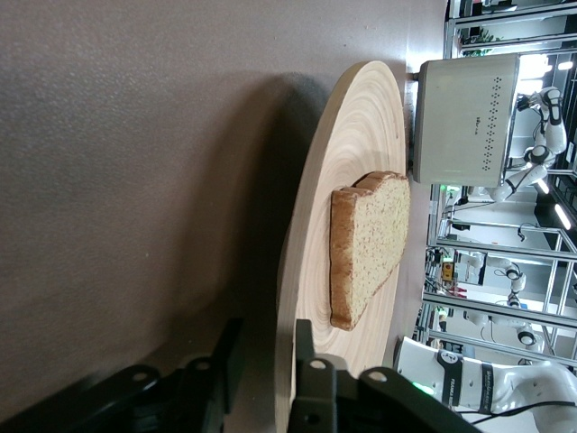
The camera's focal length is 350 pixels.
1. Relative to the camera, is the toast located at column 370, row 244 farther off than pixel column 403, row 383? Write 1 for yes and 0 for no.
1
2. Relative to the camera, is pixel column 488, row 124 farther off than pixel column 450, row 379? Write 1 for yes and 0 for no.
0
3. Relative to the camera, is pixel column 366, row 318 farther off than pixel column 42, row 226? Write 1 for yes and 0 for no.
1
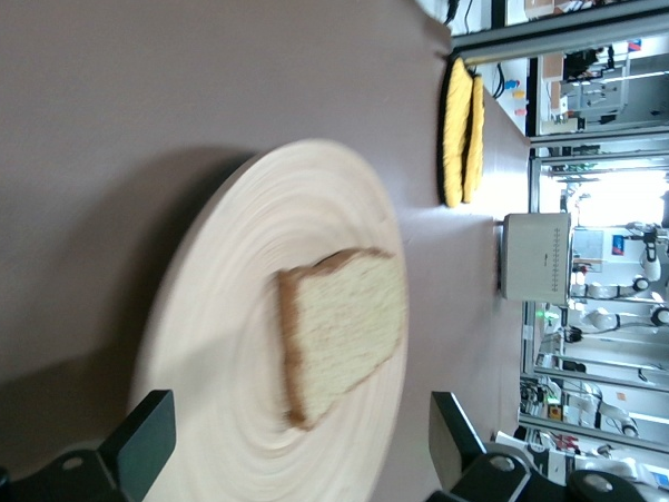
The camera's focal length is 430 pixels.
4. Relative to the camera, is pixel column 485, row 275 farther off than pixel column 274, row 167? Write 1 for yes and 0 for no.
1
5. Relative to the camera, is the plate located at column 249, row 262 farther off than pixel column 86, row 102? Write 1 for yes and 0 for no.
1
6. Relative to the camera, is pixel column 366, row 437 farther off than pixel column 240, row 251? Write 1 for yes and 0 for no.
1
